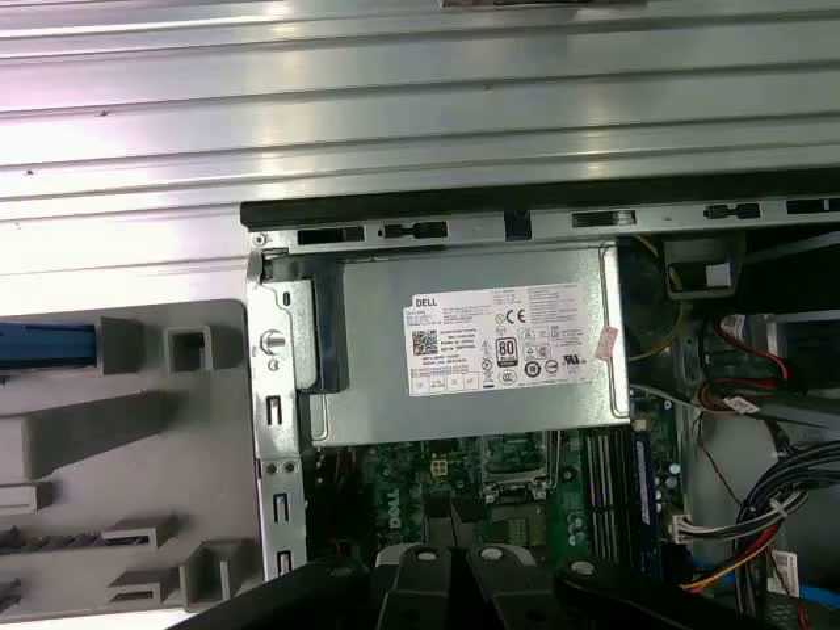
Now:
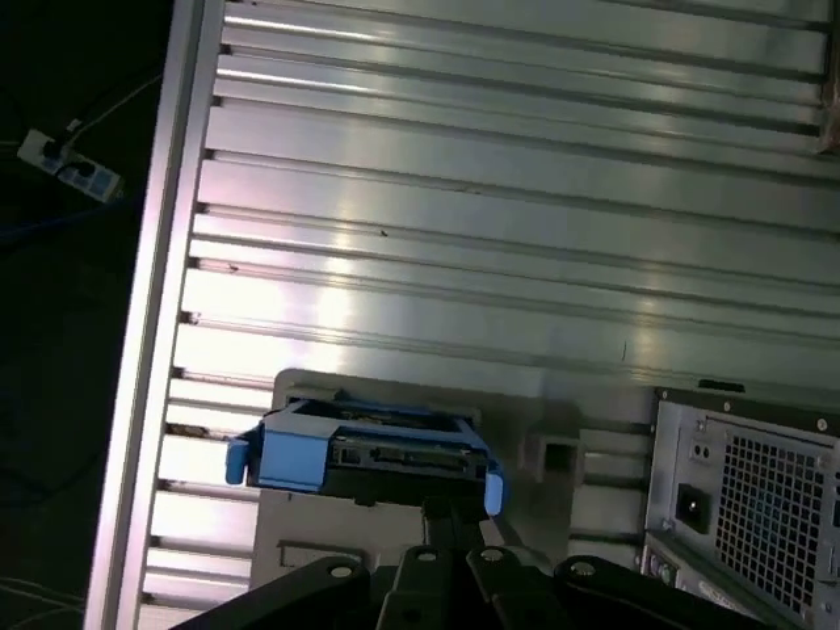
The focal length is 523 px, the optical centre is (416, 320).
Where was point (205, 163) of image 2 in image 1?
out of view
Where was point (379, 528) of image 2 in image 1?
hidden
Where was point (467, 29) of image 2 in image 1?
out of view
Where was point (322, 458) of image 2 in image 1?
out of view
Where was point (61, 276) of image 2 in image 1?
out of view
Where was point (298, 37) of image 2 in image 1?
out of view
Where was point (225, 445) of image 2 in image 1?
out of view
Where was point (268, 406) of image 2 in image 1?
out of view
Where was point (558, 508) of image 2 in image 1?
[234, 404]
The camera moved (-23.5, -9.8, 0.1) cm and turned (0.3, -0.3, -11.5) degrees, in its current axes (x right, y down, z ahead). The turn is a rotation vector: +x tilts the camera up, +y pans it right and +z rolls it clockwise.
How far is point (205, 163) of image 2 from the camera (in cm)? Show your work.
Same point in image 1: out of view, so can't triangulate
Depth by eye ≈ 37.5 cm
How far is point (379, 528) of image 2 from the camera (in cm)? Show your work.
Same point in image 1: hidden, so can't triangulate
Depth by eye ≈ 35.8 cm
